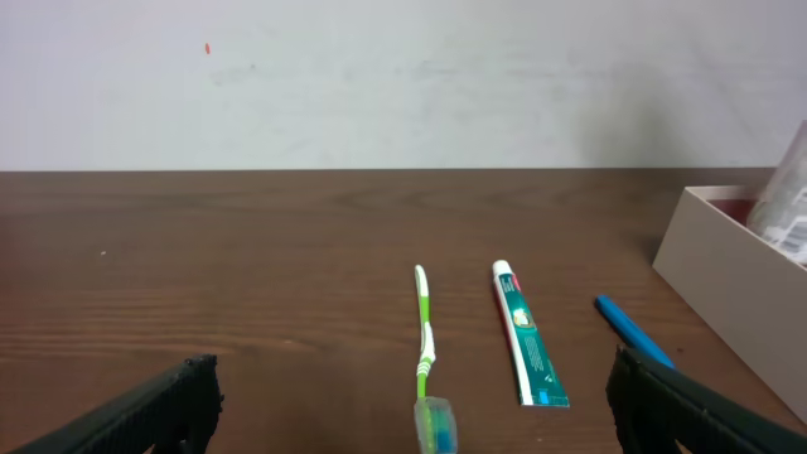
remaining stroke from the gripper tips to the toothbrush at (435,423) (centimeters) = 10
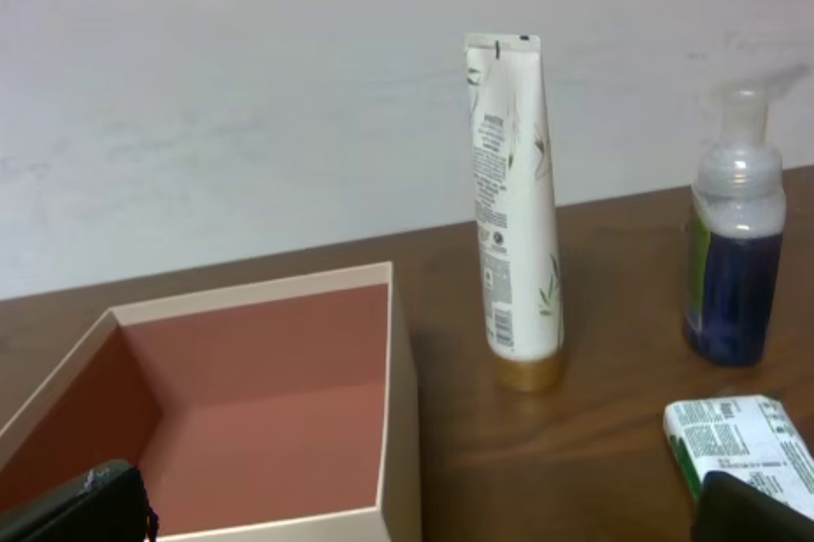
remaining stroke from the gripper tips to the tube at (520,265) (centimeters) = 23
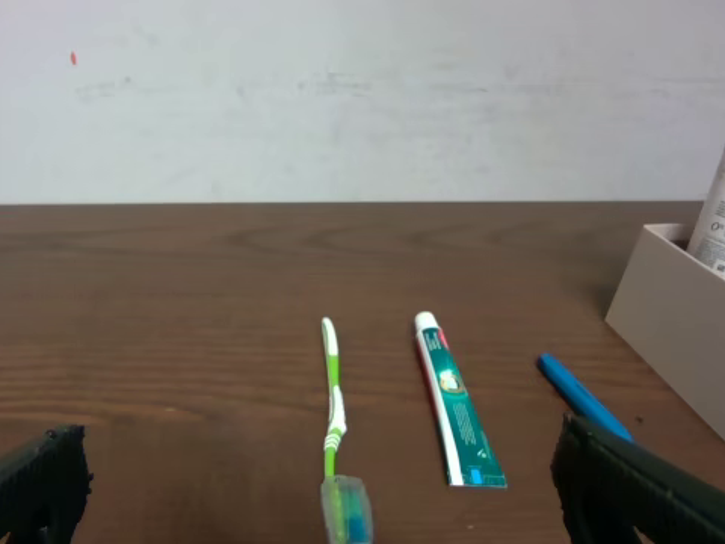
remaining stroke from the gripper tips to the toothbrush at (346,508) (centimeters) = 10
